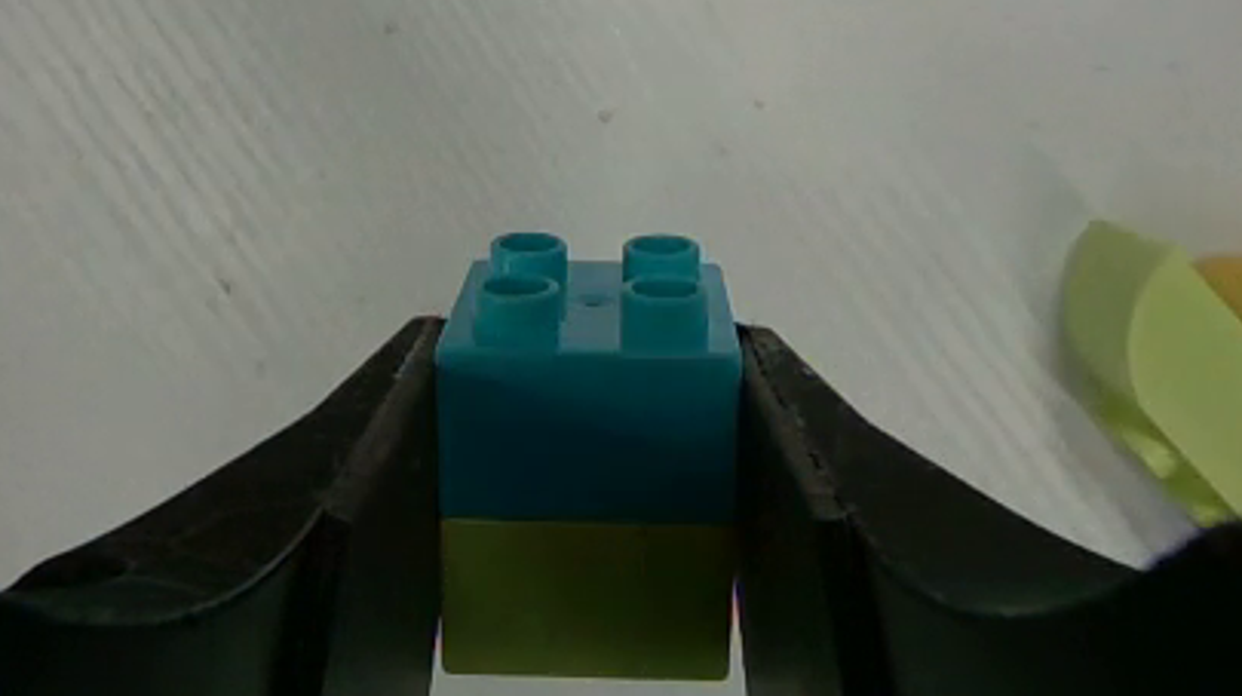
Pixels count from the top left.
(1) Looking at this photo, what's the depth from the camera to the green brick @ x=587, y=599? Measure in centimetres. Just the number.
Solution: 13.0
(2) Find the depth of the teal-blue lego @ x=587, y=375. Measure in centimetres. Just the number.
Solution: 12.3
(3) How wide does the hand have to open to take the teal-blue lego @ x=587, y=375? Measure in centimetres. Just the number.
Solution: 3.0
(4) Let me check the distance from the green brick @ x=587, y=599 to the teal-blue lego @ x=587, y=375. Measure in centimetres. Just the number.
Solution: 2.6
